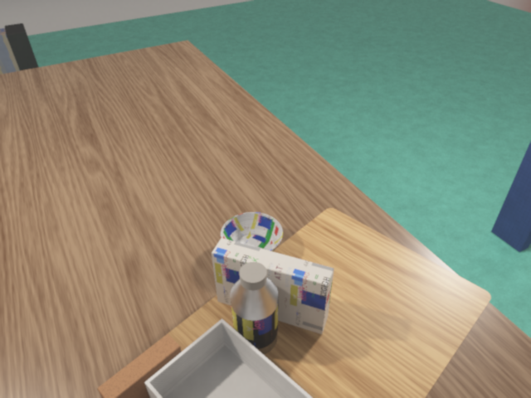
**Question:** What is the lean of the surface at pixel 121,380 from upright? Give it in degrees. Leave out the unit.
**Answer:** 90

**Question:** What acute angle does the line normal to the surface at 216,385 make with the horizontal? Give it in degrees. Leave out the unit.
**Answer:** 90

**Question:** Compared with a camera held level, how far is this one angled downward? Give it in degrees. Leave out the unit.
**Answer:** 39

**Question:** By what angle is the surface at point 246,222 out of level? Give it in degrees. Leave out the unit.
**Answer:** 61

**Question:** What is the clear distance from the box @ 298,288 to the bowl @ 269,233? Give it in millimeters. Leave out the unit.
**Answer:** 33

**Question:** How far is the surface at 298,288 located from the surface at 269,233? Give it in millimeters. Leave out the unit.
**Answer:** 176

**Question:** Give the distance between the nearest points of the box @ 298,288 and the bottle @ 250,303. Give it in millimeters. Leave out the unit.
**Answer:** 4

